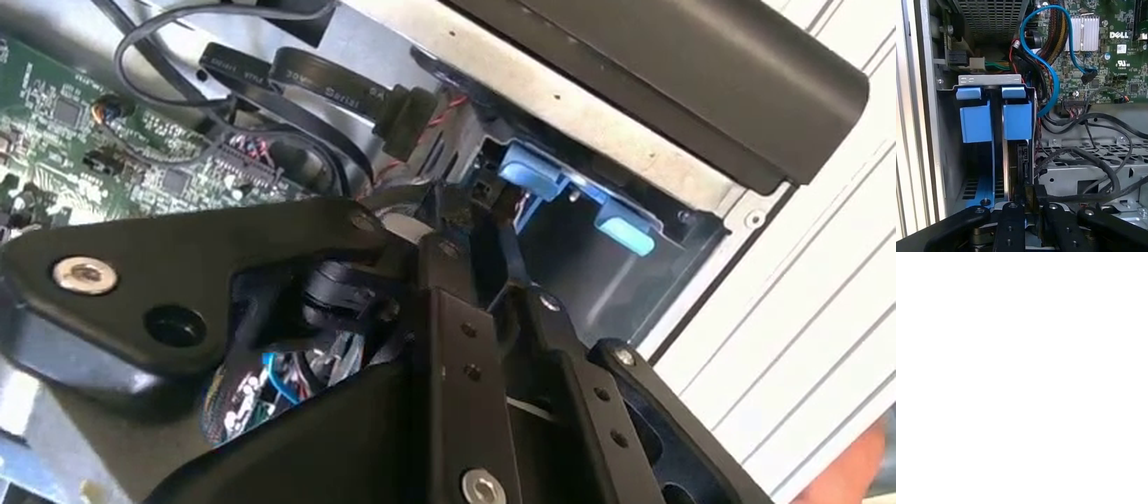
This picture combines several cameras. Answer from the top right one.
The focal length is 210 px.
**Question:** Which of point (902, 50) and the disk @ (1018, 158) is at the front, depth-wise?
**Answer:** the disk @ (1018, 158)

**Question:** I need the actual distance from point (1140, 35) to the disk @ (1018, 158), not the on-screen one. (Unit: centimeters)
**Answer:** about 23.6 cm

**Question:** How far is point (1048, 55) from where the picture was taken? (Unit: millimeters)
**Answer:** about 224 mm

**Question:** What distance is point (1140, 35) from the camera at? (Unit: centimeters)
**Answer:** about 27.1 cm

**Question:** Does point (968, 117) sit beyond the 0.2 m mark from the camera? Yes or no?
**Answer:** no

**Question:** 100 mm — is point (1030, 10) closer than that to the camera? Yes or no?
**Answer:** no

